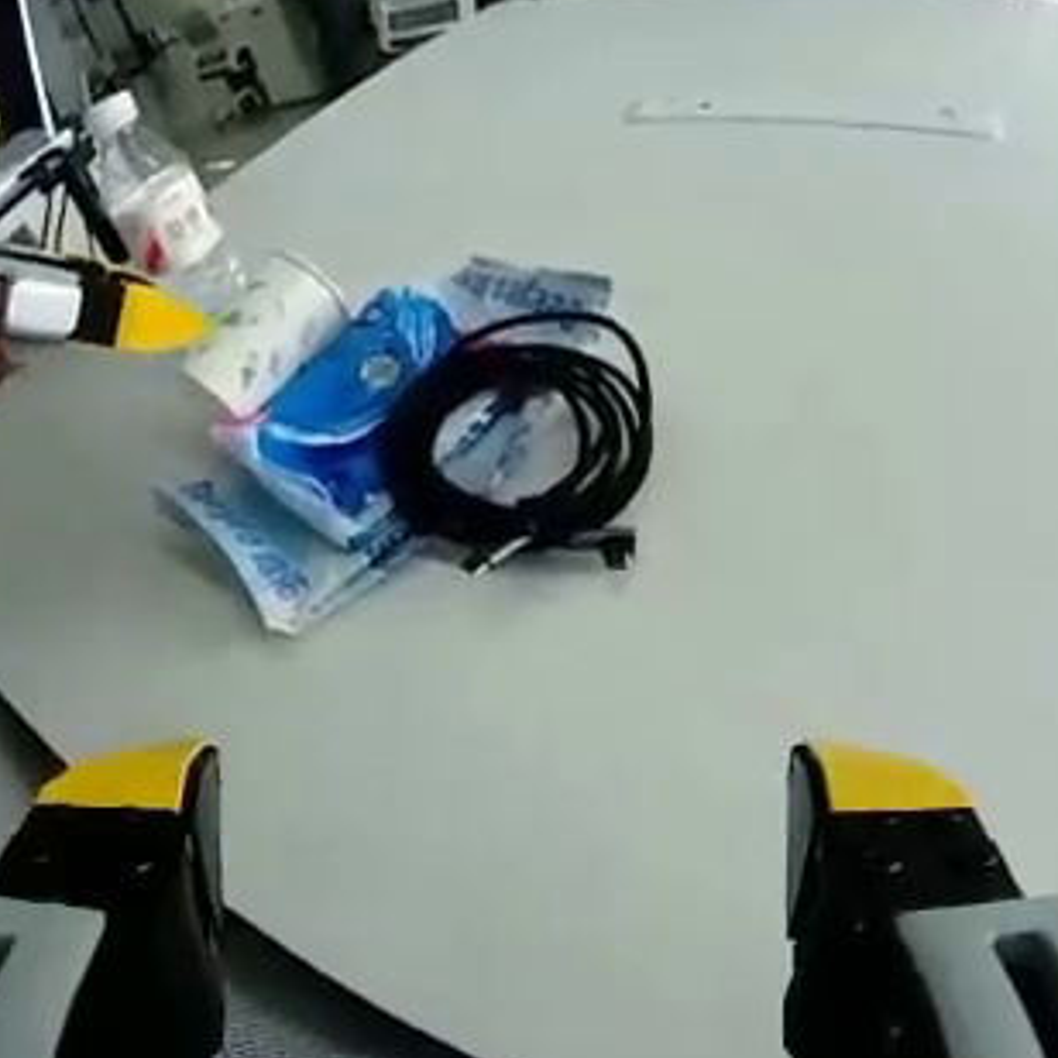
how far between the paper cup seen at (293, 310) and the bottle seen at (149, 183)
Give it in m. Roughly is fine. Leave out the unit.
0.13
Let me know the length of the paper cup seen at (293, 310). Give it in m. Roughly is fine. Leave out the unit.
0.08
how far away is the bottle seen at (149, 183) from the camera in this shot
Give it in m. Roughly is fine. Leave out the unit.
0.37
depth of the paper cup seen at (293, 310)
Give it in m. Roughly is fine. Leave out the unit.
0.35
